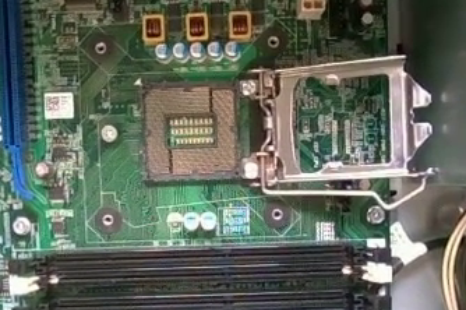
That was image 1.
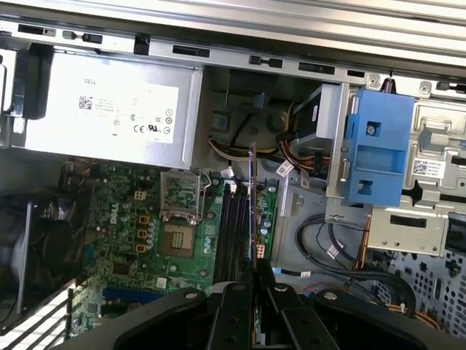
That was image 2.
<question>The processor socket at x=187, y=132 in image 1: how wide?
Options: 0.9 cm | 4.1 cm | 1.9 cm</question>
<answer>4.1 cm</answer>
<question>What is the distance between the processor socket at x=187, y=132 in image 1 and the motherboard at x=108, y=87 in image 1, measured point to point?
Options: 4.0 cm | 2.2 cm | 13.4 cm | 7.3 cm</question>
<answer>4.0 cm</answer>
